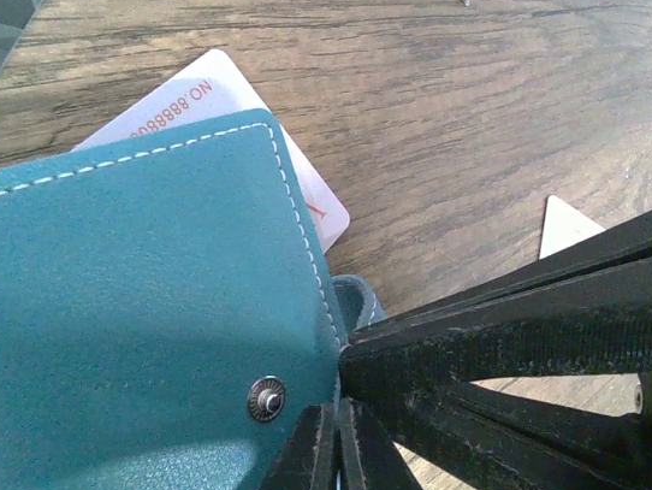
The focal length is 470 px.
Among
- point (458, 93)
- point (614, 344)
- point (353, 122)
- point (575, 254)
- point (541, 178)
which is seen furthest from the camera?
point (541, 178)

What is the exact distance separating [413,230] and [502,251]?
4.2 centimetres

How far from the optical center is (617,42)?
220 mm

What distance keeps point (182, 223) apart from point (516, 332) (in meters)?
0.058

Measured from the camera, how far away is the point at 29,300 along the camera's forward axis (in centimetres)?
7.0

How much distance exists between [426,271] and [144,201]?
0.089 metres

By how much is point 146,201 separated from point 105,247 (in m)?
0.010

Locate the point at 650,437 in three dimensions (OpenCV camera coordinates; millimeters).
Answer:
(63, 37, 88)

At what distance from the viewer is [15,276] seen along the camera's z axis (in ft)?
0.227

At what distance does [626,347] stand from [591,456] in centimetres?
4.2

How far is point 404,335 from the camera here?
87 millimetres

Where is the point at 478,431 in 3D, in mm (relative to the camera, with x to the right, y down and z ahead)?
(29, 36, 88)

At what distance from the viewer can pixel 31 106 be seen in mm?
91

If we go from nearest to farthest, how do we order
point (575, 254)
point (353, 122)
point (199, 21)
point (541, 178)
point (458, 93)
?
1. point (575, 254)
2. point (199, 21)
3. point (353, 122)
4. point (458, 93)
5. point (541, 178)

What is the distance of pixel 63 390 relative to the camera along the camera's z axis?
0.072 metres

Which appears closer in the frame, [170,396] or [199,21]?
[170,396]

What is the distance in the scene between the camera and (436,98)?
15.1 cm

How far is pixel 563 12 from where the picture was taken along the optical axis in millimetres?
196

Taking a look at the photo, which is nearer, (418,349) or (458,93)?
(418,349)

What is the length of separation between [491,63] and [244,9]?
94 millimetres

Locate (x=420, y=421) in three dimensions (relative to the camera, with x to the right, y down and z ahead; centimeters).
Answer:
(1.7, 3.3, 8.6)

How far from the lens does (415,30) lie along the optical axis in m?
0.148
